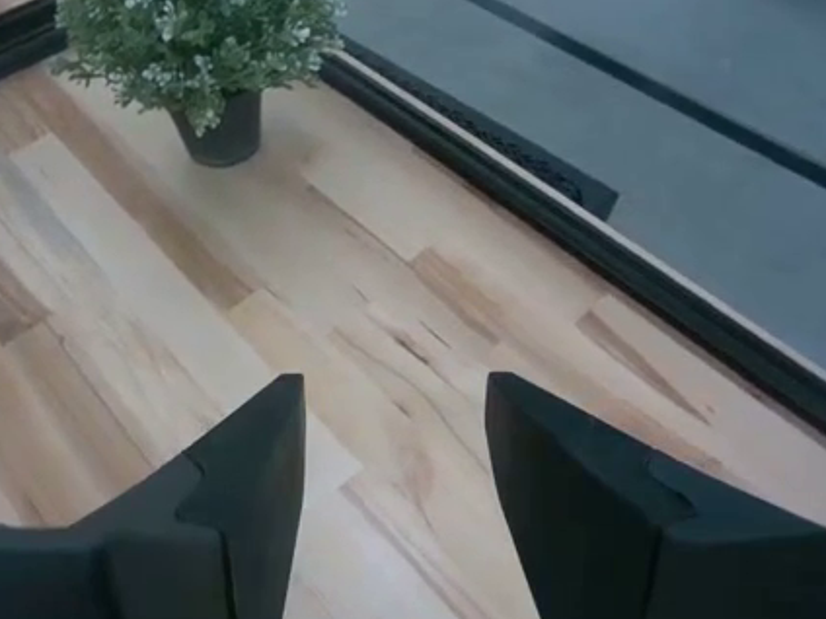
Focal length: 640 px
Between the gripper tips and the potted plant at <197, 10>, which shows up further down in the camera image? the gripper tips
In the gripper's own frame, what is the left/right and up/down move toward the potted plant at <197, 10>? 9.7 cm left, 7.7 cm up
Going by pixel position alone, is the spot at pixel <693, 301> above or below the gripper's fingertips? above
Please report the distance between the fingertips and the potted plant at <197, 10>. 35.5 cm
